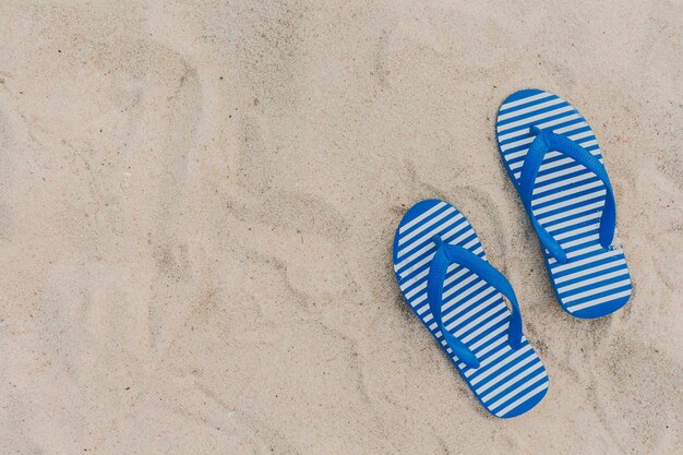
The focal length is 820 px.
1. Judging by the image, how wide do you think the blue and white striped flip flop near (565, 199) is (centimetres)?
9.5 centimetres
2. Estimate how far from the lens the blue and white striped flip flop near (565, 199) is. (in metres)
0.900 metres
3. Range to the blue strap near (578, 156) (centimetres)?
84.3 centimetres
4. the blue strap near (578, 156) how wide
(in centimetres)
9.1 centimetres
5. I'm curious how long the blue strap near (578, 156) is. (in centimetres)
14.3 centimetres
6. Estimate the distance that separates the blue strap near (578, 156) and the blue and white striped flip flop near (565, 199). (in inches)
2.8 inches
